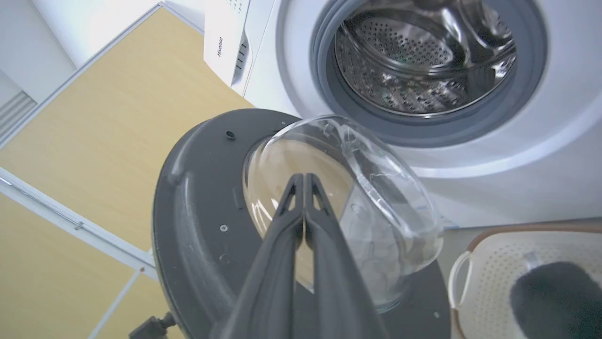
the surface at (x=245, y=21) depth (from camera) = 41 cm.
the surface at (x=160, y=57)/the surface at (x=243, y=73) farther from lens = The surface at (x=160, y=57).
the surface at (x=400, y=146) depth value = 51 cm.
